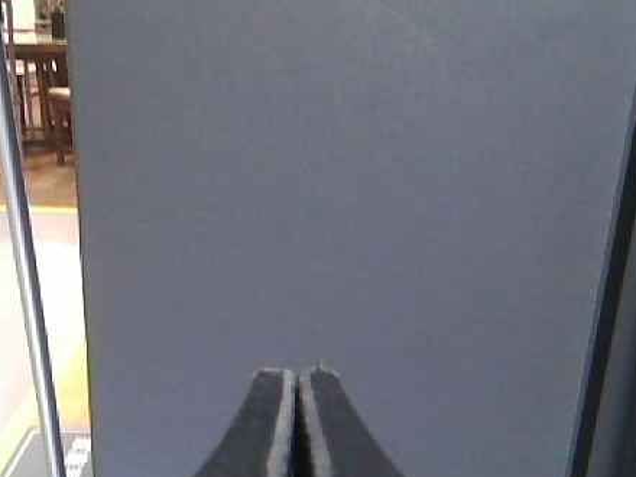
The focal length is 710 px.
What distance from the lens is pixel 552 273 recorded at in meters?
0.525

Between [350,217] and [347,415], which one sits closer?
[347,415]

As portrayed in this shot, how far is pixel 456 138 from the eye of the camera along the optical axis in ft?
1.616

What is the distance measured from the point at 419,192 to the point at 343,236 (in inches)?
2.44

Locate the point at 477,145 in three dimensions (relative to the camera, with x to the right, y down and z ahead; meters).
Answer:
(0.110, -0.064, 0.494)

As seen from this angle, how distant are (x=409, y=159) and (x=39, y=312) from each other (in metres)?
0.577

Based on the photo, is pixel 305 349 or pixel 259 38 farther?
pixel 305 349

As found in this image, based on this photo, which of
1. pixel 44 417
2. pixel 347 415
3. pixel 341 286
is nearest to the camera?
pixel 347 415

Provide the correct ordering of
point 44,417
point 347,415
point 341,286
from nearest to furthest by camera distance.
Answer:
point 347,415 < point 341,286 < point 44,417

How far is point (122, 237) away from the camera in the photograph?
500 millimetres

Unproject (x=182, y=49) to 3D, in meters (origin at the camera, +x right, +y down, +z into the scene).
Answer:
(-0.088, -0.123, 0.466)

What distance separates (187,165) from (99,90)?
0.247ft

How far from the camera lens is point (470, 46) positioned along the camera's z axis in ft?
1.557

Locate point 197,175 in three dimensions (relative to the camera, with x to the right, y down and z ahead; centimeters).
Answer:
(-8.3, -4.3, 49.1)

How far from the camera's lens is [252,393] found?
105 millimetres

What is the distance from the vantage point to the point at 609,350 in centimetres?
54.2

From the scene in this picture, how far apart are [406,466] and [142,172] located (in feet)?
1.012

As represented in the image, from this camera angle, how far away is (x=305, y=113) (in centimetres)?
48.3

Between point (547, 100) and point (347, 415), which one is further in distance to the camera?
point (547, 100)

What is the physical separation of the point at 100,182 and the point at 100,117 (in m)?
0.045

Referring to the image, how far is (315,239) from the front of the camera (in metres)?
0.509

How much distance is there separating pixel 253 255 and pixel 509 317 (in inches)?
7.71

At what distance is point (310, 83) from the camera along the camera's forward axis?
47.7 centimetres
